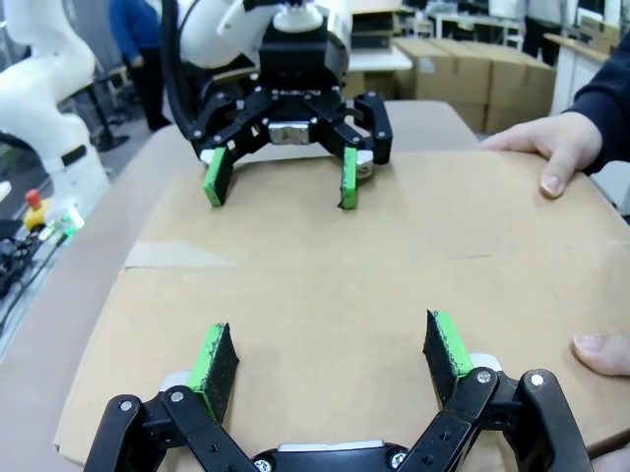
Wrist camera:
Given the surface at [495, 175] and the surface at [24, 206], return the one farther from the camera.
The surface at [24, 206]
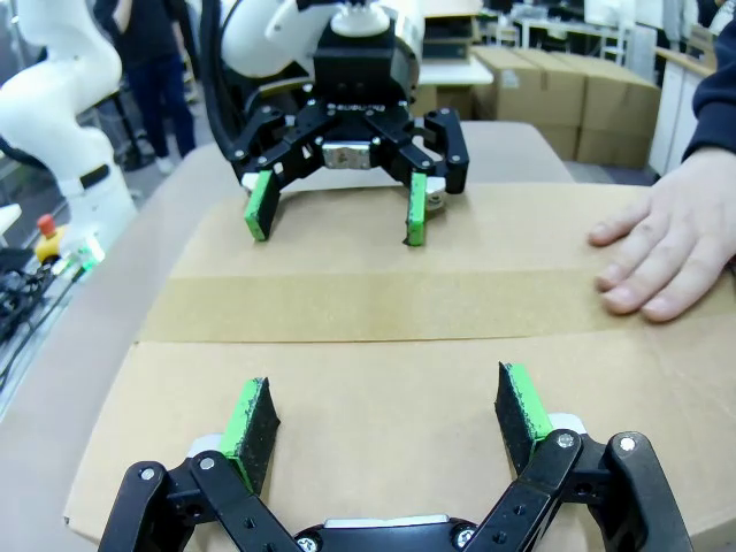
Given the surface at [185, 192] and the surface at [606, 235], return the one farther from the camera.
The surface at [185, 192]
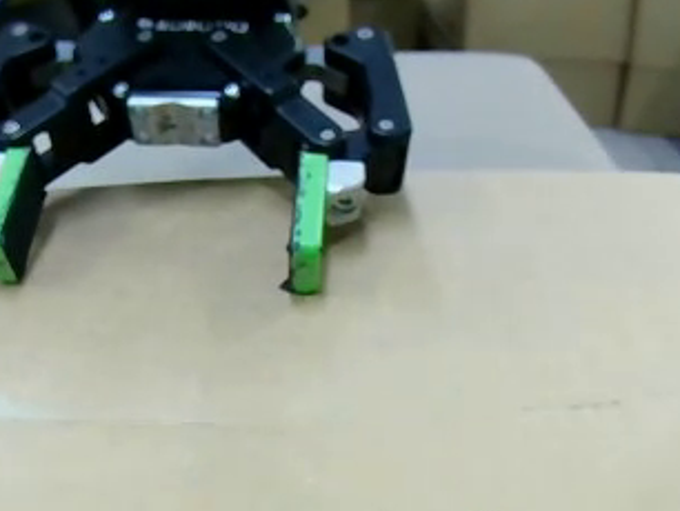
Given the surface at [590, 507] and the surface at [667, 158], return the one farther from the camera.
The surface at [667, 158]
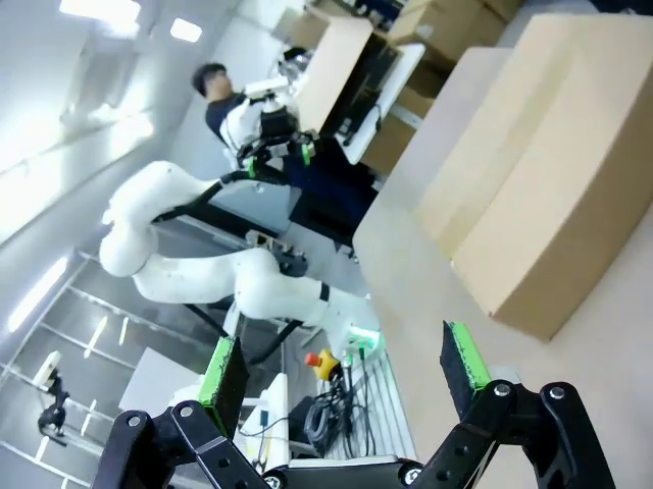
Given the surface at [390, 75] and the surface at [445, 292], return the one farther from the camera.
The surface at [390, 75]
